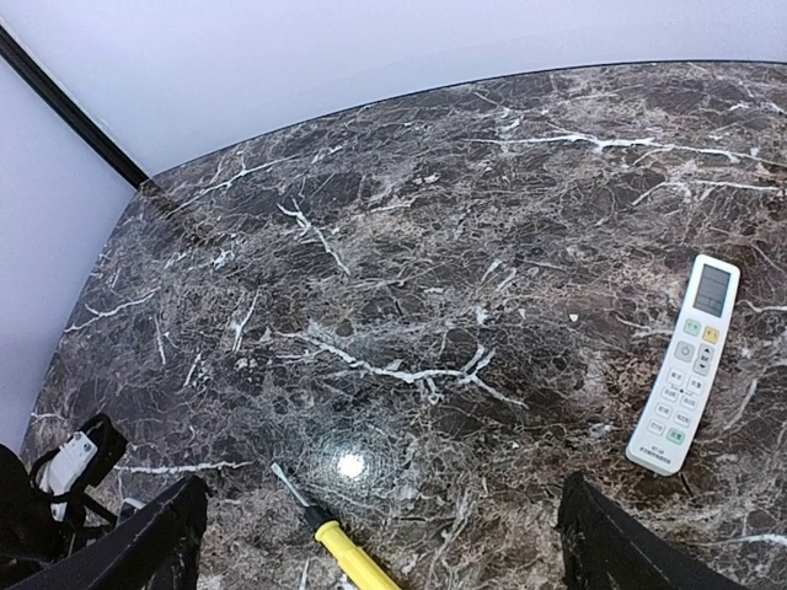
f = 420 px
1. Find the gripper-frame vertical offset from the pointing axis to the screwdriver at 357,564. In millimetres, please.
down by 166 mm
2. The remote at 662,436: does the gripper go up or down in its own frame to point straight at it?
down
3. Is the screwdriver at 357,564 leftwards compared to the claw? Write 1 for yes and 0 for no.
1
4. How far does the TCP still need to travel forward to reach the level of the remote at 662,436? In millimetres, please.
around 79 mm
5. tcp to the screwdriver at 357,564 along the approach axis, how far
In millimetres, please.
around 72 mm
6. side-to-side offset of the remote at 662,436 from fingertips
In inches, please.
right by 6.3 in
